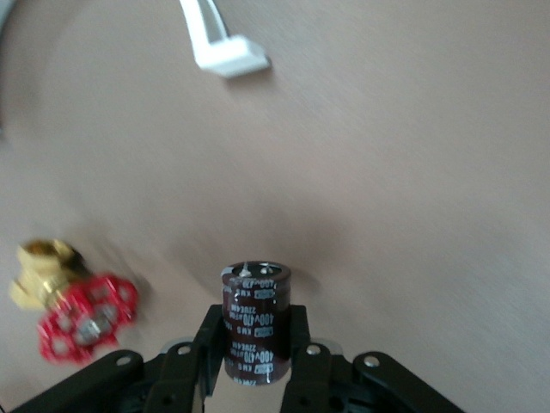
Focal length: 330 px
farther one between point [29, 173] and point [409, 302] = Point [29, 173].
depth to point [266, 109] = 16.7 centimeters.
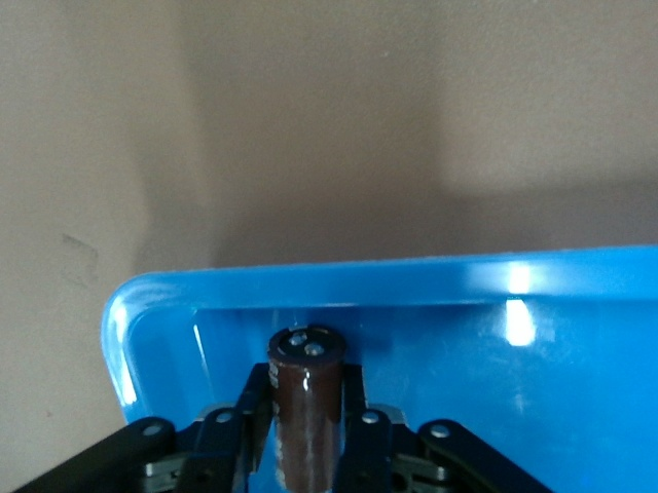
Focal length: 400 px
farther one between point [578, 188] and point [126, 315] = Point [126, 315].
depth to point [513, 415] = 15.1 centimeters.
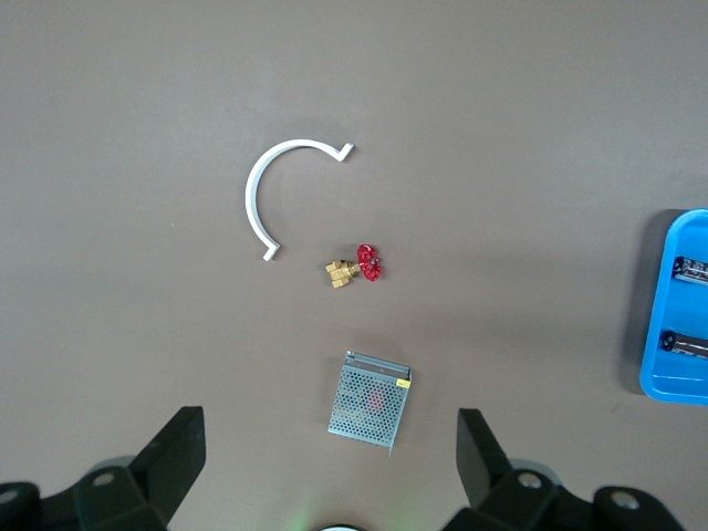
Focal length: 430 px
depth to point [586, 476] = 64.5 centimeters.
